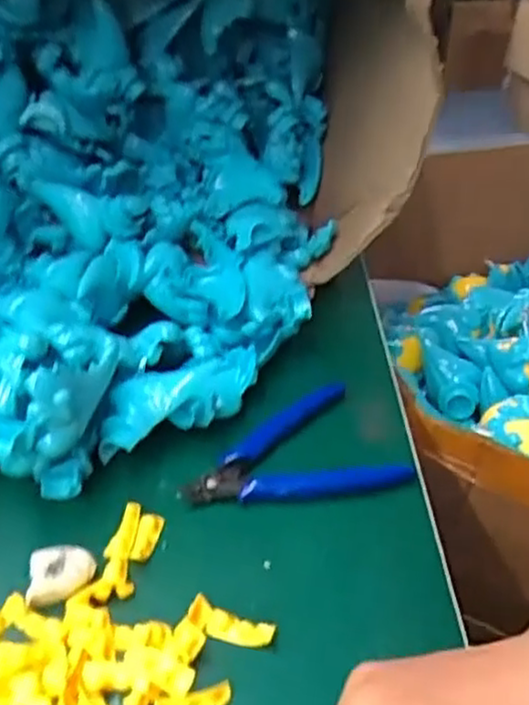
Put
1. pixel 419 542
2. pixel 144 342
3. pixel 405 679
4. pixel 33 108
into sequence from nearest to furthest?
1. pixel 405 679
2. pixel 419 542
3. pixel 144 342
4. pixel 33 108

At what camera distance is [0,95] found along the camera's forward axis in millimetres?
532

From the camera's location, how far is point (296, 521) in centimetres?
35.8

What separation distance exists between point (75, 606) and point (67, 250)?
0.865 feet

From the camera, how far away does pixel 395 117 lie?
525 millimetres

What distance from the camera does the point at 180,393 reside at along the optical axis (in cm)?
39.1

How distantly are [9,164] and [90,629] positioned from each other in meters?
0.349

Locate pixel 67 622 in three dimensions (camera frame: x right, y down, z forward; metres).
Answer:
(-0.084, 0.115, 0.308)

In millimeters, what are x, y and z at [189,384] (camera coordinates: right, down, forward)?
(-41, 18, 398)

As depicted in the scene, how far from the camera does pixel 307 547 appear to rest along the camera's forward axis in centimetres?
34.8

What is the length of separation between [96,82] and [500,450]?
393 millimetres

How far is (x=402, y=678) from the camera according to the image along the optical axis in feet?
0.677

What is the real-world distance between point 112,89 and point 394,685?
48.4cm

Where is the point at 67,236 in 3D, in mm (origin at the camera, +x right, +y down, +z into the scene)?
(-135, -79, 503)

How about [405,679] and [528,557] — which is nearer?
[405,679]

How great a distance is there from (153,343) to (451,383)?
0.293 m

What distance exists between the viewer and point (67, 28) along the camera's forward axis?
1.778 feet

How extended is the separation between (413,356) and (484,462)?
0.204m

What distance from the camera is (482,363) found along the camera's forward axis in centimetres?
62.2

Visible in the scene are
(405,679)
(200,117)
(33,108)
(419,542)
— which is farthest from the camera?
(200,117)

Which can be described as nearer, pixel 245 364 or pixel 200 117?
pixel 245 364

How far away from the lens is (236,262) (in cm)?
48.0
